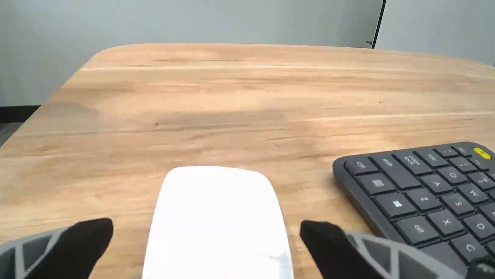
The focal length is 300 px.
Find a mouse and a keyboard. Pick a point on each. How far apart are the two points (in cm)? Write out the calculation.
Mouse: at (218, 270), depth: about 11.6 cm
Keyboard: at (481, 220), depth: about 13.2 cm
Offset across the image: about 13.9 cm
Depth offset = 13.2 - 11.6 = 1.6 cm
Total distance = sqrt(offset across the image^2 + depth offset^2) = sqrt(13.9^2 + 1.6^2) = 14.0 cm
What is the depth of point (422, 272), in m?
0.07
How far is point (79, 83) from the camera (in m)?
0.32
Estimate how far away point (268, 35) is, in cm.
181.1
